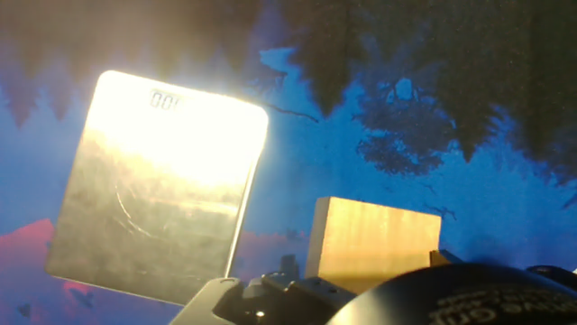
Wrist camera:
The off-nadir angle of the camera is 7 deg.
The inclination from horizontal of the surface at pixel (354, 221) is 3 deg.
